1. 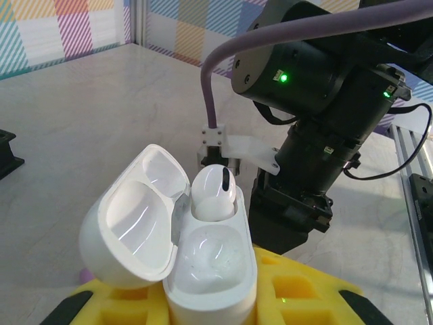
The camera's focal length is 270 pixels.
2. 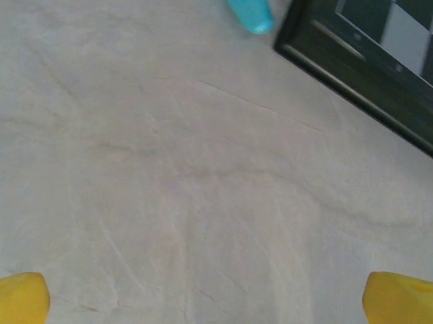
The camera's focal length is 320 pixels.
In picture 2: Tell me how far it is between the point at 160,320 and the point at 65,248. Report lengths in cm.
6.8 centimeters.

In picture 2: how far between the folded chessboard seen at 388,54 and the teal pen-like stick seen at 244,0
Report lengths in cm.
10.7 centimeters.

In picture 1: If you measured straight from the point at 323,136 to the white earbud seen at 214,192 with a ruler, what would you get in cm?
15.6 centimeters.

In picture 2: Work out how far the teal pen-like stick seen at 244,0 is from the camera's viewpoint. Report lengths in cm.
20.6 centimeters.

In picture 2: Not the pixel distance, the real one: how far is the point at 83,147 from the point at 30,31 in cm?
7.1 centimeters.

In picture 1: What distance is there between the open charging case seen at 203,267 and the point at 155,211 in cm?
1.8 centimeters.

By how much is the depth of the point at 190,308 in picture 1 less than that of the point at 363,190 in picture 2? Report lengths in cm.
20.0 centimeters.

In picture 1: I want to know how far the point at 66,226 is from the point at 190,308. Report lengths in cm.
27.2 centimeters.

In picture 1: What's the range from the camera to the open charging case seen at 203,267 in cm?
6.0 centimeters.

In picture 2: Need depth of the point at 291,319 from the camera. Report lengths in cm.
21.1 centimeters.

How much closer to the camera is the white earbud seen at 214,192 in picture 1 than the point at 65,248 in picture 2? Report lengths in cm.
8.1 centimeters.

